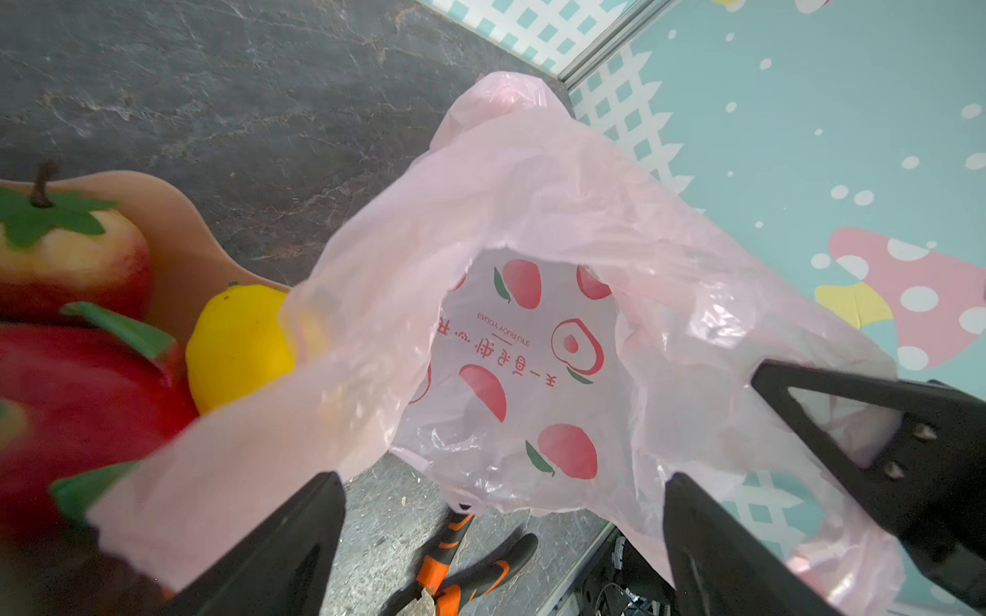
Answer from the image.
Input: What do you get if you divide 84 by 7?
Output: It's 12
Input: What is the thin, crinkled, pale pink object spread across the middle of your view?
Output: A plastic bag
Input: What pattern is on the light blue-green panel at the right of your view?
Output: It has scattered white dots, a white lattice fence and a pink shape with white spots.
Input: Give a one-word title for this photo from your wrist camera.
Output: Unbagging
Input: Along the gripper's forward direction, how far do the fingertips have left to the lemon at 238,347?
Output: That'd be 7.1cm.
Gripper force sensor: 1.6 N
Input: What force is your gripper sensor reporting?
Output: Your gripper force sensor reports 1.6 N.
